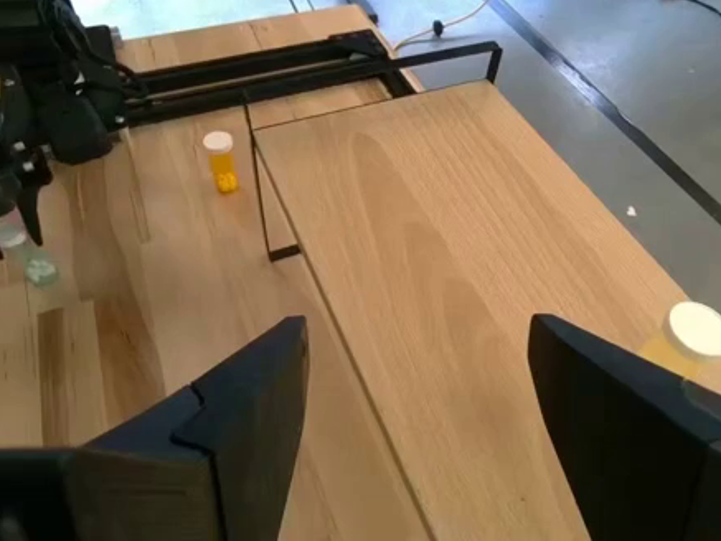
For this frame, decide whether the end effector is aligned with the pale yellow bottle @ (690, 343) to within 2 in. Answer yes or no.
No
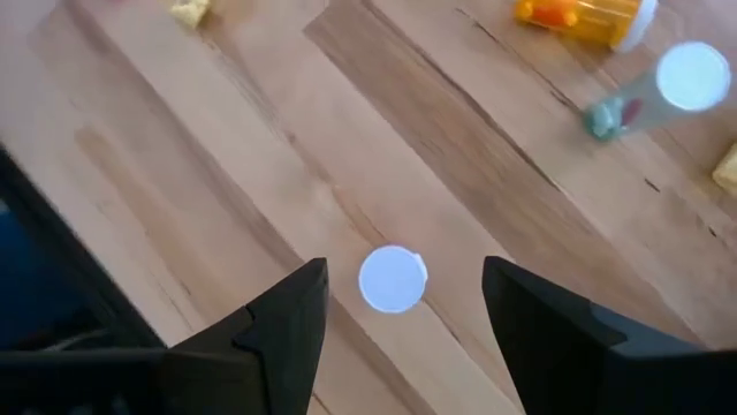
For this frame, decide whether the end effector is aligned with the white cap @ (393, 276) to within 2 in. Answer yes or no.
Yes
